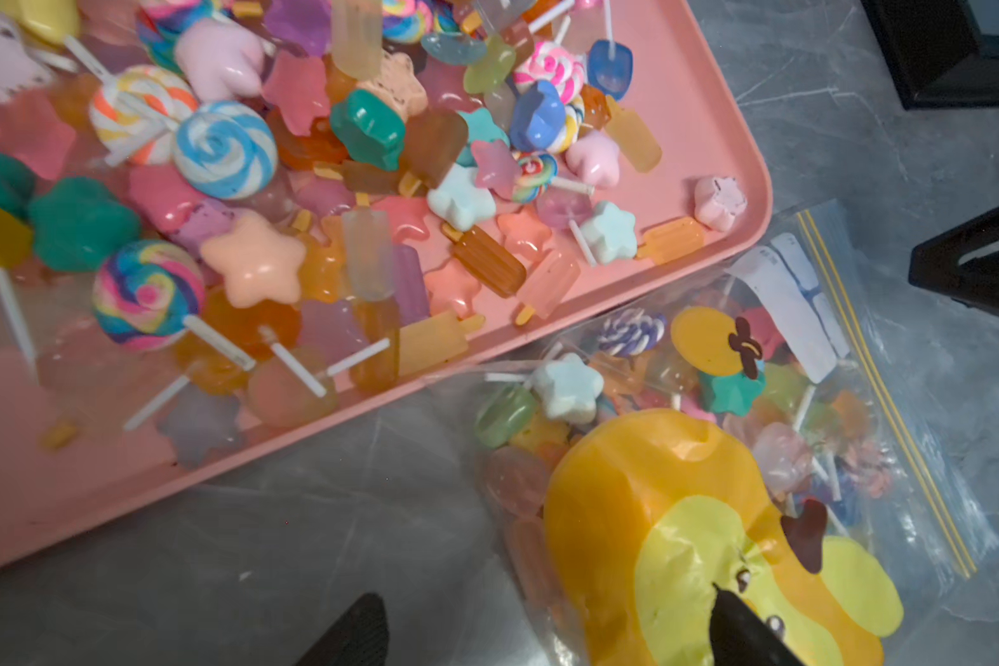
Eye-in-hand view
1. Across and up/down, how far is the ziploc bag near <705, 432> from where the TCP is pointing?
5 cm to the right and 1 cm up.
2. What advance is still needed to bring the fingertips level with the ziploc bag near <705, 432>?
5 cm.
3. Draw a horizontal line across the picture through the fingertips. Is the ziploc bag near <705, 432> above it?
Yes.
